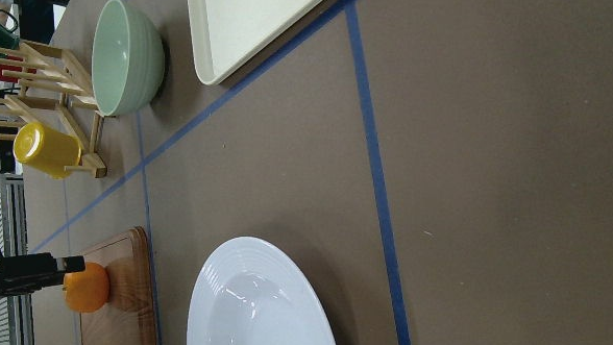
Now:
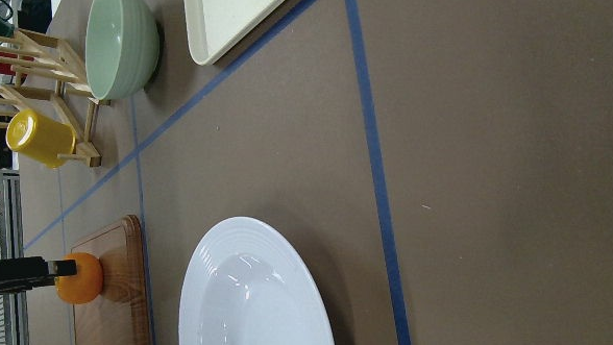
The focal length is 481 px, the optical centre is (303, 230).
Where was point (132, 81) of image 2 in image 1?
[139, 97]
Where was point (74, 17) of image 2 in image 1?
[78, 29]
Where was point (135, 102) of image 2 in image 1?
[140, 116]
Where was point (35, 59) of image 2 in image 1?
[41, 72]
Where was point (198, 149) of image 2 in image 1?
[204, 166]
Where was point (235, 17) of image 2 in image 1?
[240, 39]
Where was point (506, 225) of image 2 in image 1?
[504, 254]
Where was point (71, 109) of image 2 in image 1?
[76, 121]
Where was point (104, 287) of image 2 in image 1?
[111, 296]
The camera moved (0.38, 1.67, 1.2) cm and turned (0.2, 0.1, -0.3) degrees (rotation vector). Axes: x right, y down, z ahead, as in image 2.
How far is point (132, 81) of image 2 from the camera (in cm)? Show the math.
Match in image 1: (139, 97)
Lens distortion: small
Without the rotation = (139, 97) rotated by (-0.2, -0.1, 0.3) degrees = (139, 98)
Disparity in y = 98 - 81 = 17 px
Pixels from centre = 98 - 230 = -132 px
Depth = (focal length * move down - pixels from centre * move ahead) / disparity = (481 * 1.67 - (-132) * 1.2) / 17 = (803.27 - (-158.4)) / 17 = 961.67 / 17 = 56.6 cm
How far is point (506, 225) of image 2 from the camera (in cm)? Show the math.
Match in image 1: (504, 254)
Lens distortion: small
Without the rotation = (504, 254) rotated by (-0.2, -0.1, 0.3) degrees = (503, 257)
Disparity in y = 257 - 225 = 32 px
Pixels from centre = 257 - 230 = 27 px
Depth = (focal length * move down - pixels from centre * move ahead) / disparity = (481 * 1.67 - 27 * 1.2) / 32 = (803.27 - 32.4) / 32 = 770.87 / 32 = 24.1 cm
